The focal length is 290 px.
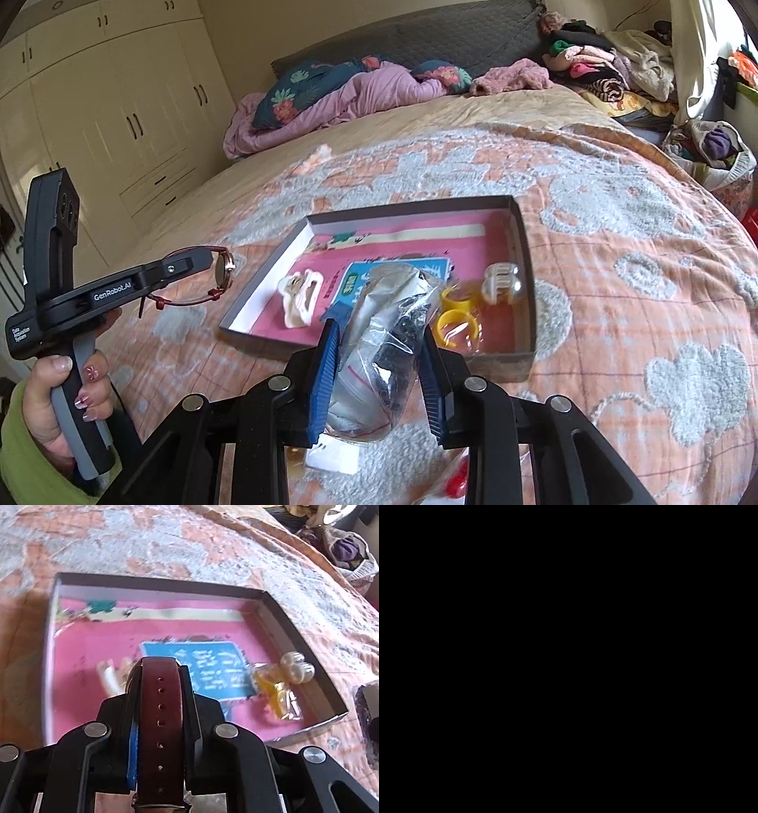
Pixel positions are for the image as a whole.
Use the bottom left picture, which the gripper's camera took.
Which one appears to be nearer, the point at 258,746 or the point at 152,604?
the point at 258,746

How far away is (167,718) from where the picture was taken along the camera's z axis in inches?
3.71

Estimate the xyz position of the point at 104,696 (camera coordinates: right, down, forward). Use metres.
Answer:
(-0.078, 0.036, 0.255)

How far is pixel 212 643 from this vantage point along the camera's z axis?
1.151 feet

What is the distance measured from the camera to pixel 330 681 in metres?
0.318

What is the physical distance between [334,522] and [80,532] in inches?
66.33

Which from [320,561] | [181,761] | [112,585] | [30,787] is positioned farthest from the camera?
[320,561]

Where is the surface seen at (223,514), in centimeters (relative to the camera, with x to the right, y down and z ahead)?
(9.9, -38.0, 69.0)

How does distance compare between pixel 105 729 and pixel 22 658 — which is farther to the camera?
pixel 22 658

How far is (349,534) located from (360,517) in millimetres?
336

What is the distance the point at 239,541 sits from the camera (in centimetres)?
64.1

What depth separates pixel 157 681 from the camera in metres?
0.105

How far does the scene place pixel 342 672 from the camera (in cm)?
39.3

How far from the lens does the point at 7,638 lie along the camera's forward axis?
0.831ft

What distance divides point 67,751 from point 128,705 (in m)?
0.028

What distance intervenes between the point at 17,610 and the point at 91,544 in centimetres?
20.2

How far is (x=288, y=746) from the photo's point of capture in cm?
28.5
